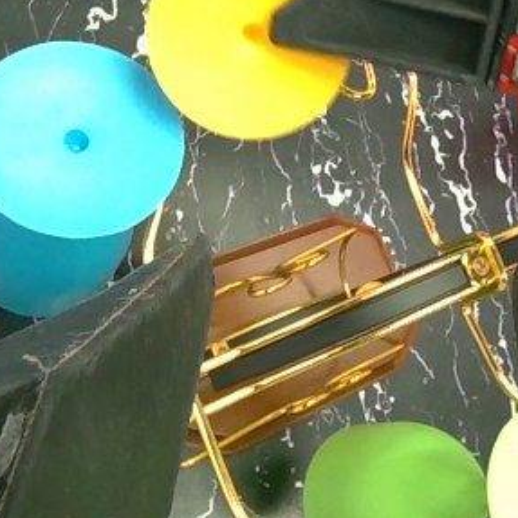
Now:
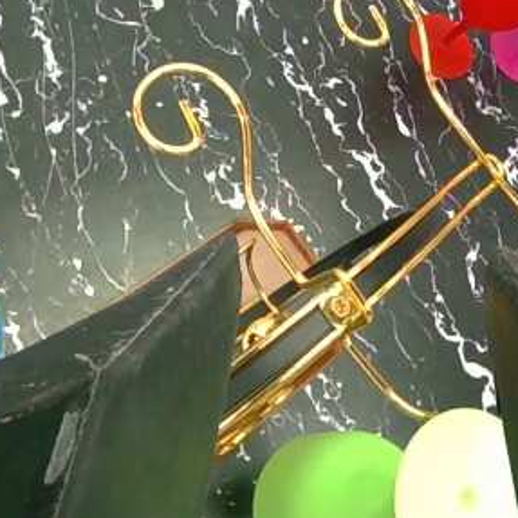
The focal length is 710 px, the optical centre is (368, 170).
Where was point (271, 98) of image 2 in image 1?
[385, 114]
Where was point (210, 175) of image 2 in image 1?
[316, 168]
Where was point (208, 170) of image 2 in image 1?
[315, 163]
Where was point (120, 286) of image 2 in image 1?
[212, 246]
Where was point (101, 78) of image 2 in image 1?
hidden
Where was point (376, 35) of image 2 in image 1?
hidden
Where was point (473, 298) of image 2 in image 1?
out of view
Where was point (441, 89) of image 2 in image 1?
out of view
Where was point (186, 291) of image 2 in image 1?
on the gripper
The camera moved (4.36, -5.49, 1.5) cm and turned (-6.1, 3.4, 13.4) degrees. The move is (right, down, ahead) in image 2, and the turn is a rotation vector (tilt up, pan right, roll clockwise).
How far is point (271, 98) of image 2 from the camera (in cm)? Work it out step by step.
Same point in image 1: (385, 114)
Lens distortion: small
With the camera's turn undone = (385, 114) rotated by (6.1, -3.4, -13.4) degrees = (321, 40)
Shift in y = 40 - 98 = -58 px
Pixels from centre = 40 - 170 = -130 px
Depth = (focal length * move down - pixels from centre * move ahead) / shift = (710 * (-5.49) - (-130) * 1.5) / (-58) = (-3897.9 - (-195)) / (-58) = -3702.9 / (-58) = 63.8 cm
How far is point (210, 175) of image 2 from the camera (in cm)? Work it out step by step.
Same point in image 1: (316, 168)
Lens distortion: small
With the camera's turn undone = (316, 168) rotated by (6.1, -3.4, -13.4) degrees = (265, 110)
Shift in y = 110 - 175 = -65 px
Pixels from centre = 110 - 170 = -60 px
Depth = (focal length * move down - pixels from centre * move ahead) / shift = (710 * (-5.49) - (-60) * 1.5) / (-65) = (-3897.9 - (-90)) / (-65) = -3807.9 / (-65) = 58.6 cm
